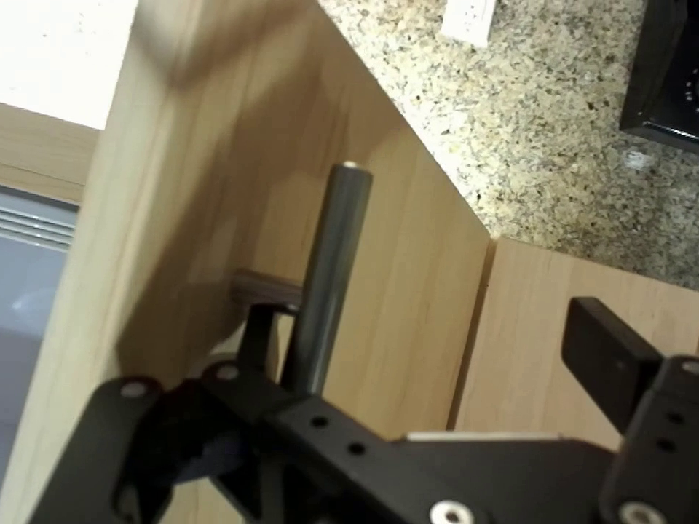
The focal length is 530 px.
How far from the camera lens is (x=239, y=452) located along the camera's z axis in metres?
0.115

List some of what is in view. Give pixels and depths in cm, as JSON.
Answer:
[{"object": "bar", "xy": [333, 269], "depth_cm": 13.6}, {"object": "matching wood panel", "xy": [529, 327], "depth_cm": 47.4}]

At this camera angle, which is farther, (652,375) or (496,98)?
(496,98)

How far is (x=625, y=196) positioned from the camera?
2.721 ft

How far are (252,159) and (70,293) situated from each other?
58mm

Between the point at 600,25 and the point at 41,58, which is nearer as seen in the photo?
the point at 41,58

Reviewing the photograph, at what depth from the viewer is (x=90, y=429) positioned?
9.4 cm

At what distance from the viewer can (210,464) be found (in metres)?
0.115

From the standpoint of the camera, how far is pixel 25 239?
0.460 metres

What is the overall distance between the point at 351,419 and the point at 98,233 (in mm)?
67

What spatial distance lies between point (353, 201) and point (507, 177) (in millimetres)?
711

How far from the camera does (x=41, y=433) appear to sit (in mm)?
110

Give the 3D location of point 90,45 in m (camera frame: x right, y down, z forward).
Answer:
(-0.358, -0.300, 0.722)

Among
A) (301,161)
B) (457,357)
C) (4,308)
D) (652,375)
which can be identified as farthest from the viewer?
(4,308)

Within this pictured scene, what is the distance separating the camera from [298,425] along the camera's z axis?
0.090 metres

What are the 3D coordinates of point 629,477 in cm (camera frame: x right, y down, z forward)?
(4.0, 3.1, 7.8)

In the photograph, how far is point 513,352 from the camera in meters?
0.471

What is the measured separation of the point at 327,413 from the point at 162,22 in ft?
0.291
